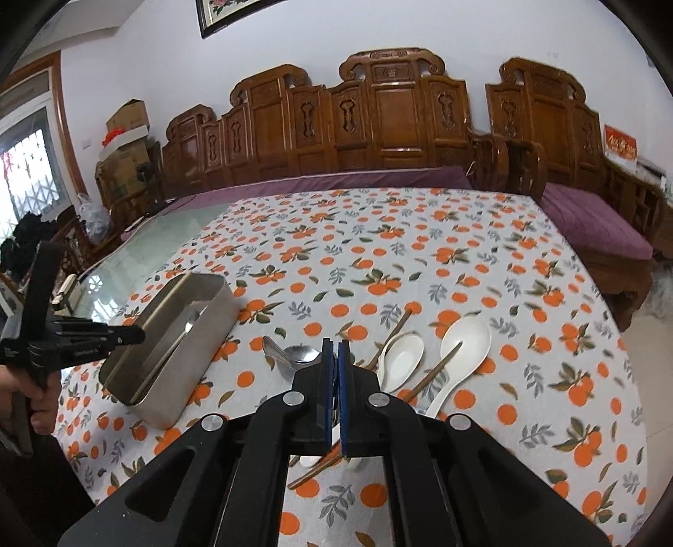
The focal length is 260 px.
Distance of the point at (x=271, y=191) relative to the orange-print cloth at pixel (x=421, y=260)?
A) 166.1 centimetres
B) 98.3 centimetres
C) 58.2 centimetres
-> B) 98.3 centimetres
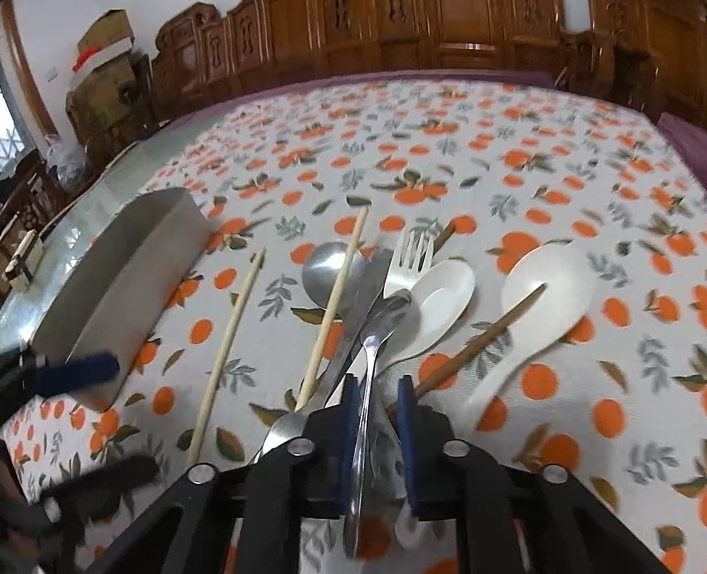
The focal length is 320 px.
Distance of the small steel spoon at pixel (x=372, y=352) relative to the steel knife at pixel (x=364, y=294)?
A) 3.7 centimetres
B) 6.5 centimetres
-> A) 3.7 centimetres
